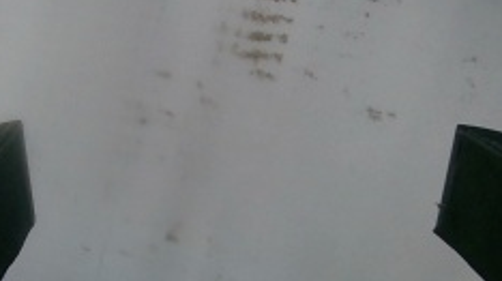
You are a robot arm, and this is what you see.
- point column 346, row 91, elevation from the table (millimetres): 0
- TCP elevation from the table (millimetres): 170
